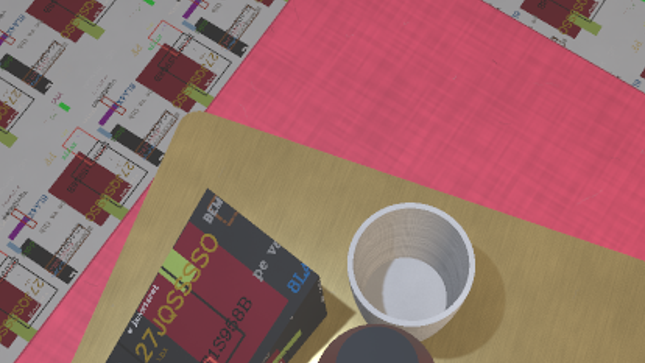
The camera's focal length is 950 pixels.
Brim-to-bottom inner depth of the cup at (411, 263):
7 cm
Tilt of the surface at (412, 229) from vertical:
4°
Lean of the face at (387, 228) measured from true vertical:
3°
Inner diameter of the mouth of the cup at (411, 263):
5 cm
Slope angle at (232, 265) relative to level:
33°
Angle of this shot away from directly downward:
20°
